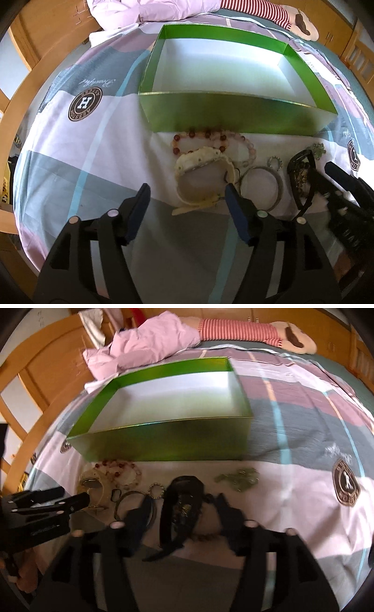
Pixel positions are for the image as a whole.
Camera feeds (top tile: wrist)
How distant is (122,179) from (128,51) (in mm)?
301

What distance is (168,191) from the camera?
0.497ft

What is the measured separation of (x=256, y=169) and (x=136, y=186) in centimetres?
14.4

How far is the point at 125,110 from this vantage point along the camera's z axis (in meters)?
0.19

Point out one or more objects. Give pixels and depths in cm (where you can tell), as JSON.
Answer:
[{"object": "small silver ring", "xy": [274, 161]}, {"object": "cream watch", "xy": [203, 175], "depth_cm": 15.9}, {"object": "silver bangle", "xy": [262, 184]}, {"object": "red-and-pink bead bracelet", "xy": [201, 135]}, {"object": "open green box", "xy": [234, 114], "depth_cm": 14.5}]

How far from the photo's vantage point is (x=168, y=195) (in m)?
0.15

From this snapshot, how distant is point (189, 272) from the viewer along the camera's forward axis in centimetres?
11.4

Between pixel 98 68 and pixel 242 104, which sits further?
pixel 98 68

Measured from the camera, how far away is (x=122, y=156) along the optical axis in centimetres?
16.6

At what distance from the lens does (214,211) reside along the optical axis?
14.4cm

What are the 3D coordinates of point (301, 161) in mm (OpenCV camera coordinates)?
(161, 17, 156)

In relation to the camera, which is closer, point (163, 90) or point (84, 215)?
point (84, 215)

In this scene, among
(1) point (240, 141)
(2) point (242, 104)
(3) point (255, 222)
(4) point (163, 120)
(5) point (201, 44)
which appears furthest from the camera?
(5) point (201, 44)

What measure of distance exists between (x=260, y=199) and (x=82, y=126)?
0.898 feet

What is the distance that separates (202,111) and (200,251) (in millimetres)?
147

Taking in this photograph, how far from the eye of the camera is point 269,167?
0.16m

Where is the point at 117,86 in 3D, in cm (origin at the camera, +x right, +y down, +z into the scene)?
(-12.3, -11.0, 21.7)

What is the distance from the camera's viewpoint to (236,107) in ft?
0.43
